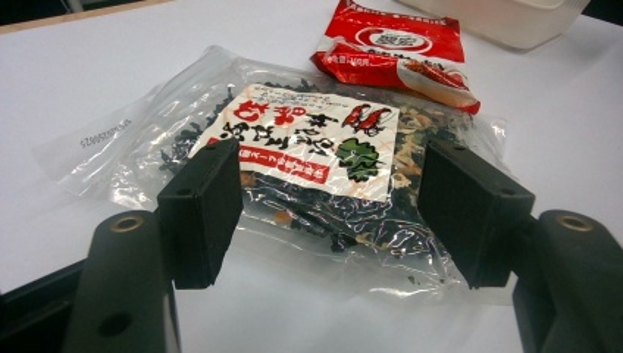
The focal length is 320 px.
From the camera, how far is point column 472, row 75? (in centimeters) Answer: 33.0 cm
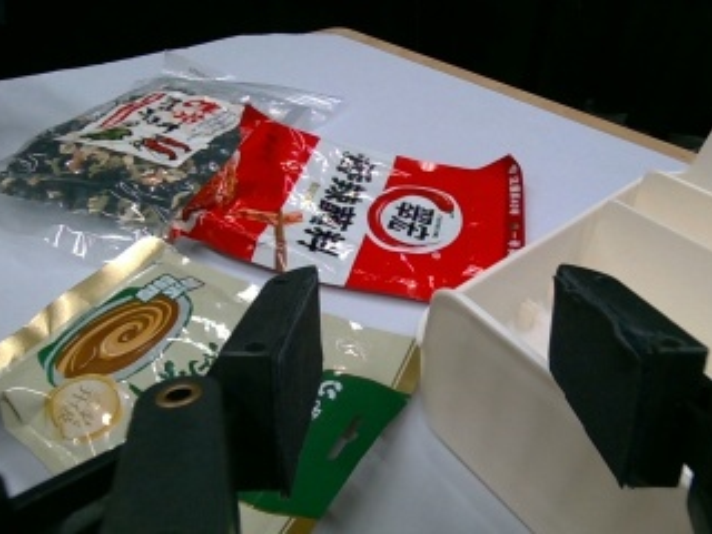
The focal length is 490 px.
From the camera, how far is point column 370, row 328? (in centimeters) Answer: 25.6 cm
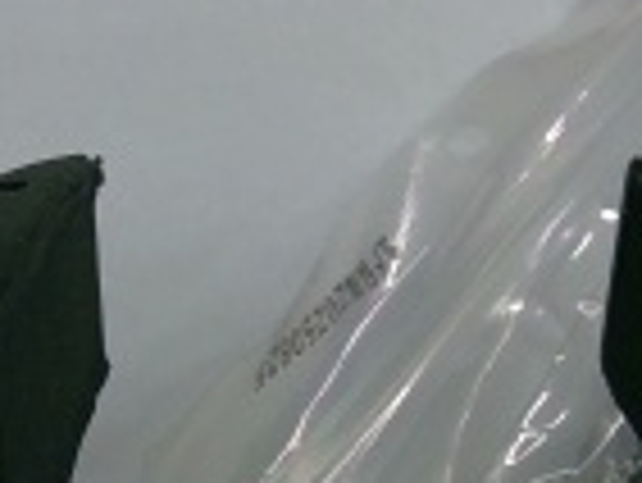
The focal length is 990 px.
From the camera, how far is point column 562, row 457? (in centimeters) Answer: 14.5 cm
